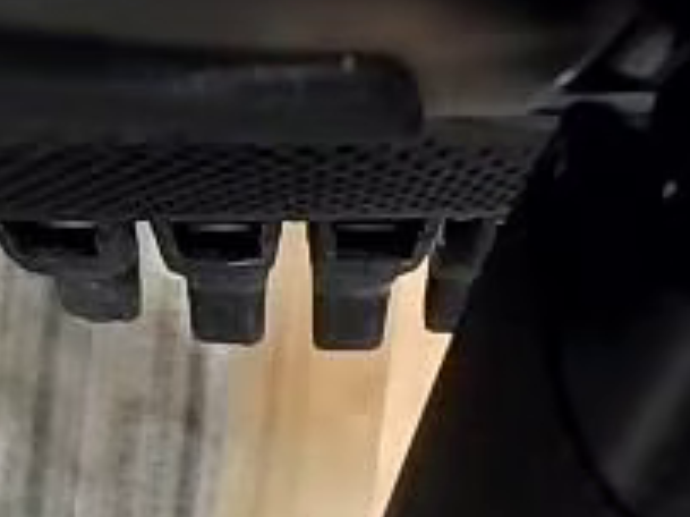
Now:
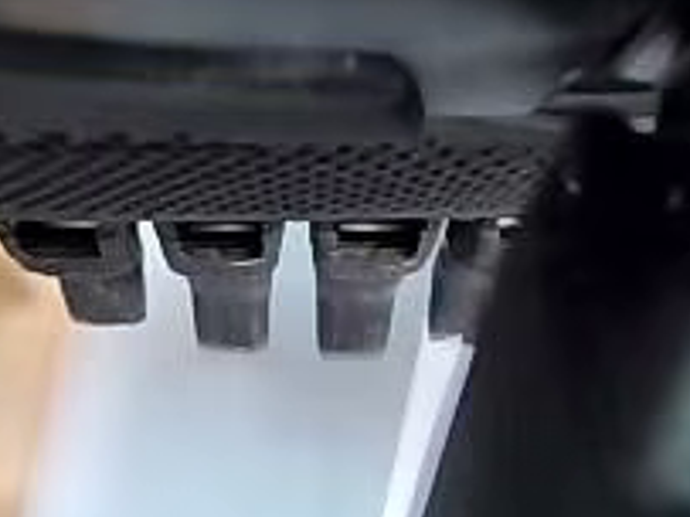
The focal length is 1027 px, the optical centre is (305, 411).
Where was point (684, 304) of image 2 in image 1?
on the gripper
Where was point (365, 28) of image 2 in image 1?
on the gripper
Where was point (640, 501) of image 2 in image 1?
on the gripper
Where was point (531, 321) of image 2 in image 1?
on the gripper
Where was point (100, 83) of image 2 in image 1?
on the gripper
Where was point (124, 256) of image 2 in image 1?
on the gripper
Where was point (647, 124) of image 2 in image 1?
on the gripper
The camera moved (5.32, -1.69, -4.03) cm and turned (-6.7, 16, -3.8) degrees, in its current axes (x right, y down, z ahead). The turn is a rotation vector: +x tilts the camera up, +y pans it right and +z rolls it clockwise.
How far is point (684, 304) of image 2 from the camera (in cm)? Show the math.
In image 1: it moves with the camera, so can't triangulate
Depth ≈ 6.1 cm
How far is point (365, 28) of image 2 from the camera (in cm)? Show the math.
In image 1: it moves with the camera, so can't triangulate
Depth ≈ 5.8 cm
